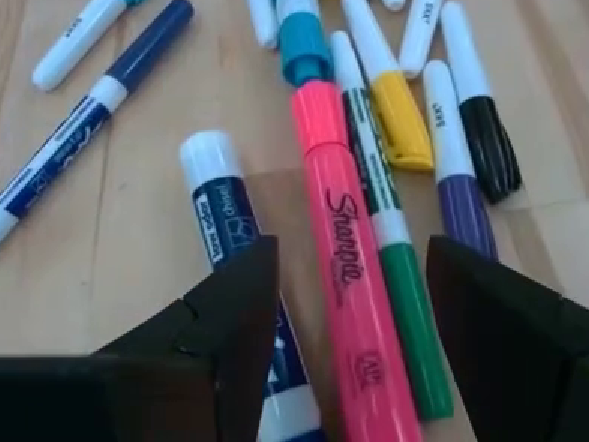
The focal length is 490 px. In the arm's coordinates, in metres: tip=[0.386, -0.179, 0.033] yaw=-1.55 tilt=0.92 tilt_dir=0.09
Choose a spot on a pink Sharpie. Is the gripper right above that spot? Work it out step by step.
Pink Sharpie: at (348, 223)
Where the gripper would land: (360, 296)
Gap right in the picture ≈ -0.003 m
Gap up in the picture ≈ 0.022 m
Picture right, in the arm's axes = (cos(yaw), sin(yaw)) = (cos(-1.55), sin(-1.55)) = (0.021, -1.000)
Picture up, in the arm's axes = (-sin(yaw), cos(yaw)) = (1.000, 0.021)
Move = gap right × picture right + gap up × picture up = -0.003 × (0.021, -1.000) + 0.022 × (1.000, 0.021) = (0.022, 0.003) m
New position = tip + move = (0.386, -0.179) + (0.022, 0.003) = (0.408, -0.176) m
Distance to move = √(0.022² + 0.003²) = 0.022 m
Lined up (within 0.02 m)? 0.022 ≥ 0.02, so no
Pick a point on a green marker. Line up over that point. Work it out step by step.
Green marker: at (408, 307)
Where the gripper would land: (360, 296)
Gap right in the picture ≈ 0.013 m
Gap up in the picture ≈ -0.001 m
Picture right, in the arm's axes = (cos(yaw), sin(yaw)) = (cos(-1.55), sin(-1.55)) = (0.021, -1.000)
Picture up, in the arm's axes = (-sin(yaw), cos(yaw)) = (1.000, 0.021)
Move = gap right × picture right + gap up × picture up = 0.013 × (0.021, -1.000) + (-0.001) × (1.000, 0.021) = (-0.001, -0.013) m
New position = tip + move = (0.386, -0.179) + (-0.001, -0.013) = (0.385, -0.192) m
Distance to move = √((-0.001)² + (-0.013)²) = 0.013 m
Lined up to begin with (within 0.02 m)? 0.013 < 0.02, so yes
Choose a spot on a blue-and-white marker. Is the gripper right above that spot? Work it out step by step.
Blue-and-white marker: at (224, 209)
Where the gripper would land: (360, 296)
Gap right in the picture ≈ -0.038 m
Gap up in the picture ≈ 0.027 m
Picture right, in the arm's axes = (cos(yaw), sin(yaw)) = (cos(-1.55), sin(-1.55)) = (0.021, -1.000)
Picture up, in the arm's axes = (-sin(yaw), cos(yaw)) = (1.000, 0.021)
Move = gap right × picture right + gap up × picture up = -0.038 × (0.021, -1.000) + 0.027 × (1.000, 0.021) = (0.026, 0.039) m
New position = tip + move = (0.386, -0.179) + (0.026, 0.039) = (0.412, -0.140) m
Distance to move = √(0.026² + 0.039²) = 0.047 m
Lined up (within 0.02 m)? 0.047 ≥ 0.02, so no
